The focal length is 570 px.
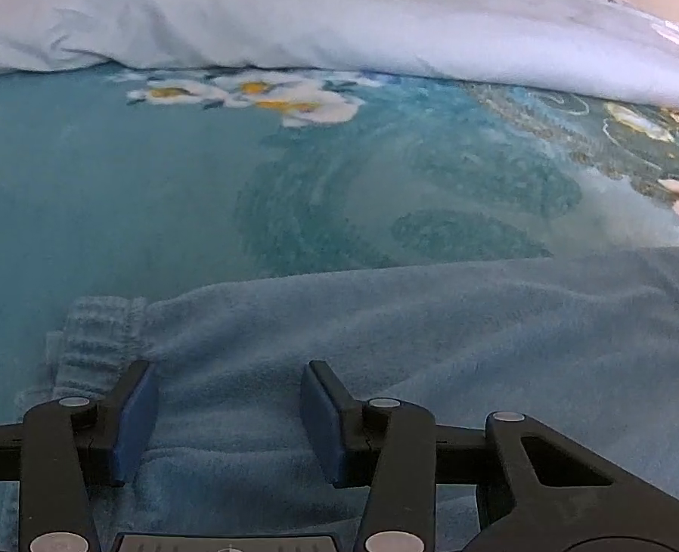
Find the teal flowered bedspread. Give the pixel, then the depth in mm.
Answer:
(9,225), 227 mm

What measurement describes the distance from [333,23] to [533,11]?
277mm

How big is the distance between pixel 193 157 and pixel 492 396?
215mm

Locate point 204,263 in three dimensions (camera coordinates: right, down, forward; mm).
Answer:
(-56, -5, 232)

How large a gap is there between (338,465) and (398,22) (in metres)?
0.42

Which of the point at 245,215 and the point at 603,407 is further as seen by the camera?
the point at 245,215

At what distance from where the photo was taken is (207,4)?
0.39 m

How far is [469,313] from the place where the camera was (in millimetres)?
195

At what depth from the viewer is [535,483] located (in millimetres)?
79

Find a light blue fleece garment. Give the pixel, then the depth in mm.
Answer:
(463, 339), 187 mm

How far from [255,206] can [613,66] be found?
0.46 m

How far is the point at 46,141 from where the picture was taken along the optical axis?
0.29 meters

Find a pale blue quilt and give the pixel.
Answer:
[274, 13]

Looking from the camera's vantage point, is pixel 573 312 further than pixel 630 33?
No

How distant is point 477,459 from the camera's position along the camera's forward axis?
0.10 meters

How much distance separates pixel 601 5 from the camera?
828mm

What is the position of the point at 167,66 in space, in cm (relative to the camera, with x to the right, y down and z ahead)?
(-12.8, -16.1, 39.9)

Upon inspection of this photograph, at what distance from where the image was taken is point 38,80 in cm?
35.8

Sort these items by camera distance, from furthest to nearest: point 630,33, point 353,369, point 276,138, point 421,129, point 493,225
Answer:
point 630,33 > point 421,129 > point 276,138 > point 493,225 > point 353,369

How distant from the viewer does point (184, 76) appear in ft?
1.31
